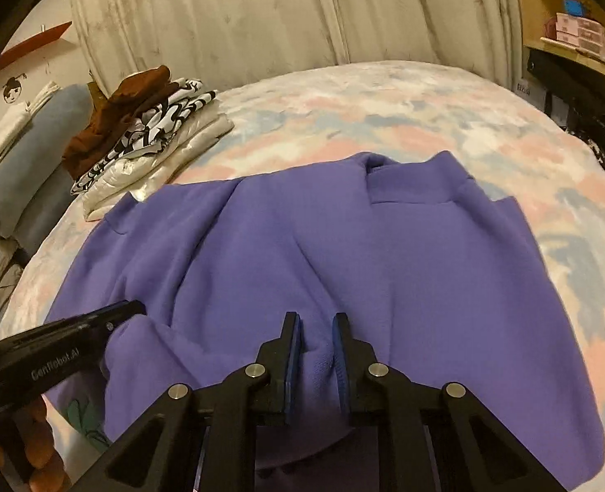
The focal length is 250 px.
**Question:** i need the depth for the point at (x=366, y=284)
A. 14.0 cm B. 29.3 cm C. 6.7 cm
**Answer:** A.

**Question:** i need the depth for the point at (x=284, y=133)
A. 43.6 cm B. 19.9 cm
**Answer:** A.

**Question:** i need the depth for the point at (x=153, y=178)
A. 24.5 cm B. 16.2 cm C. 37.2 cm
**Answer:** C.

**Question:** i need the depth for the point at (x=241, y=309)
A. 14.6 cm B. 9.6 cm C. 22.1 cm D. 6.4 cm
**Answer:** A.

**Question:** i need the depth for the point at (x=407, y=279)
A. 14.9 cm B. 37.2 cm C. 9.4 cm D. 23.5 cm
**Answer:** A.

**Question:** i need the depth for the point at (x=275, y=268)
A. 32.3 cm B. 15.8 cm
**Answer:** B.

